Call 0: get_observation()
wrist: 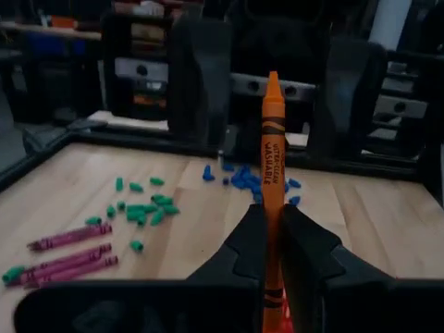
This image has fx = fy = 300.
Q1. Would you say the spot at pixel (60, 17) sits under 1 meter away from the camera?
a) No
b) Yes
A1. a

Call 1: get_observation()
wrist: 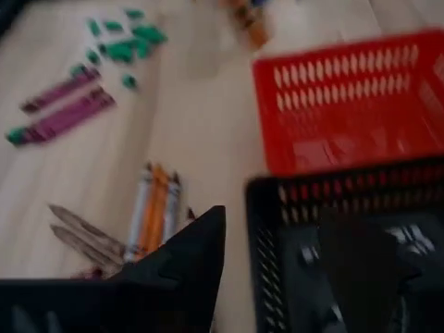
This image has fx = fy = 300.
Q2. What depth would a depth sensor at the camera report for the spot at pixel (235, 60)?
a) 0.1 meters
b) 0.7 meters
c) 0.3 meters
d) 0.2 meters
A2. c

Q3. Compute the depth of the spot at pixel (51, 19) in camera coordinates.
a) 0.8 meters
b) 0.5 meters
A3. b

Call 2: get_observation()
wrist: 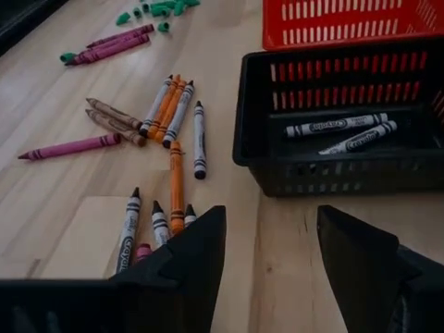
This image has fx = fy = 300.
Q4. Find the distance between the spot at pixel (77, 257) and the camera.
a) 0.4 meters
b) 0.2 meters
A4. b

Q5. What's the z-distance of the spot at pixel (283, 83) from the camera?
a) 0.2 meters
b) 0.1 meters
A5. a

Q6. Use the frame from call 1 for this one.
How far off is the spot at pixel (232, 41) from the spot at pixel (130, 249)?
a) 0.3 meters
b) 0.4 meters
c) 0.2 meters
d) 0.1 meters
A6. a

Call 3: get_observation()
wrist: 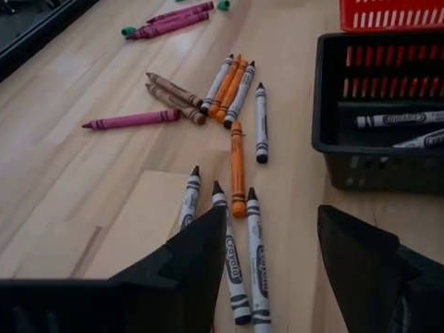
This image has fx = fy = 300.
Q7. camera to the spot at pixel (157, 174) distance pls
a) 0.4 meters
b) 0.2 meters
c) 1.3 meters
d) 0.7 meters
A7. b

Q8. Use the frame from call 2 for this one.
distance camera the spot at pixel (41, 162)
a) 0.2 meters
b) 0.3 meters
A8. b

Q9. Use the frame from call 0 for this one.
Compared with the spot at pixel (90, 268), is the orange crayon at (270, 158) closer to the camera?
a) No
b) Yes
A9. b

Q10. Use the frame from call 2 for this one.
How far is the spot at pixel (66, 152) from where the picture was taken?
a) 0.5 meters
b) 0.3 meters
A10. b

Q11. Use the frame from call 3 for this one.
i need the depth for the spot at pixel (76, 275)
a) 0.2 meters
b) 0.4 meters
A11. a

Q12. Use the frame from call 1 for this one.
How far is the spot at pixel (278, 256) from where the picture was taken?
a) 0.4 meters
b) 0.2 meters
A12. b

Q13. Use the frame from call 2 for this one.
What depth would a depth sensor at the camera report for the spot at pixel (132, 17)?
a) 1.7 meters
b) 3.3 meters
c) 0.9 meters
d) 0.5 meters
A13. d

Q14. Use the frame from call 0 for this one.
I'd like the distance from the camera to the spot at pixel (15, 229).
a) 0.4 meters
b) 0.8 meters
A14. a

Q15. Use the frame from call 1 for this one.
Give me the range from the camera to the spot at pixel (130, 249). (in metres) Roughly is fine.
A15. 0.2 meters.

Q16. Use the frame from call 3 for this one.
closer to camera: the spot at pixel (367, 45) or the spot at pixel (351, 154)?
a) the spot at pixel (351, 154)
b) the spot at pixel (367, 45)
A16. a

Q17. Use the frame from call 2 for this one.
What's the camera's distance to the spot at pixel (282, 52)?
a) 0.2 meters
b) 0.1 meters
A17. a

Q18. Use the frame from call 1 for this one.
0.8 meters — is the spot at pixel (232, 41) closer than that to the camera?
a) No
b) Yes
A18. b

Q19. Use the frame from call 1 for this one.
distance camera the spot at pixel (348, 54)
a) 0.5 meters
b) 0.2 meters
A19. b

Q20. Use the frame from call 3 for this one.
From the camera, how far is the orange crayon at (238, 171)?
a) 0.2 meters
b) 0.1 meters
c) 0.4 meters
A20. a

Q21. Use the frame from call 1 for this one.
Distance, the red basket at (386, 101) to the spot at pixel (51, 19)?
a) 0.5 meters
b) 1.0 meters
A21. a

